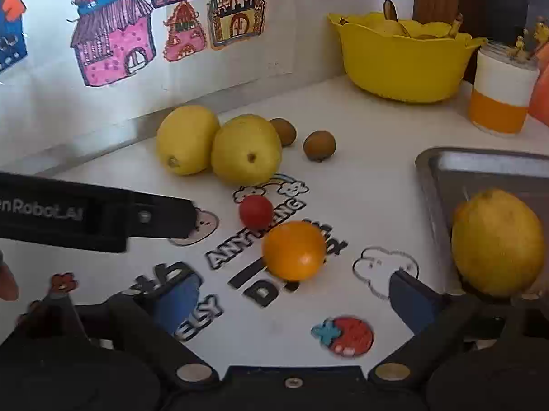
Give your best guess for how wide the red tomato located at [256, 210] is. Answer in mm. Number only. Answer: 23
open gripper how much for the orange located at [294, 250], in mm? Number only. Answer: 35
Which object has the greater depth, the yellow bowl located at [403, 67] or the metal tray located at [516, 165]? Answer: yellow bowl
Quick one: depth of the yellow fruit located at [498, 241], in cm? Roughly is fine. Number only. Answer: 14
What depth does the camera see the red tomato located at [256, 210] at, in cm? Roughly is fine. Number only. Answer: 21
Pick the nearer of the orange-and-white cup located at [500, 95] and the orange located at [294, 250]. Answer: orange
